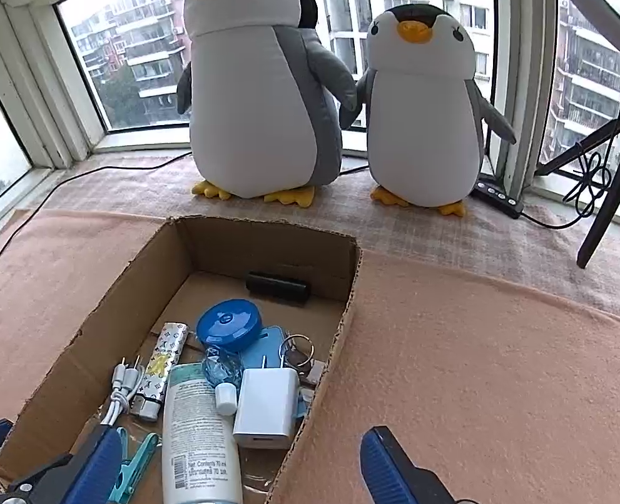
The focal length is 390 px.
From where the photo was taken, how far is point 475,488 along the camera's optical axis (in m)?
0.20

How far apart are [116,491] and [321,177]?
1.185ft

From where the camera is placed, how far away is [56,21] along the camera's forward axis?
47.2cm

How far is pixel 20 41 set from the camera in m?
0.45

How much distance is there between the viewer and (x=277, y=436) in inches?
7.92

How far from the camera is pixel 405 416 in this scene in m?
0.24

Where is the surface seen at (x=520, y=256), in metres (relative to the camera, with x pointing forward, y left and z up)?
(0.353, -0.215, 0.006)

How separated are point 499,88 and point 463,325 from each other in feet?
0.94

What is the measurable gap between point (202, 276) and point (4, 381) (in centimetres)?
23.1

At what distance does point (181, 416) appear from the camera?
0.712 feet

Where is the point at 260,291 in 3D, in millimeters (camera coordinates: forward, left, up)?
(320, 41, -33)

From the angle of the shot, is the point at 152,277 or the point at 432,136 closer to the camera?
the point at 152,277

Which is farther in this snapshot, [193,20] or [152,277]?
[193,20]

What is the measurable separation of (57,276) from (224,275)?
0.22m

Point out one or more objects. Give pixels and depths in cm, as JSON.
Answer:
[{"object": "charger block", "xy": [266, 410], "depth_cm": 21.3}, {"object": "white tube", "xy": [201, 457], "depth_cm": 19.0}]

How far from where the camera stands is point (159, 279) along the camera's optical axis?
0.31 metres

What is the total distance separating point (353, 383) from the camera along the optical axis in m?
0.26
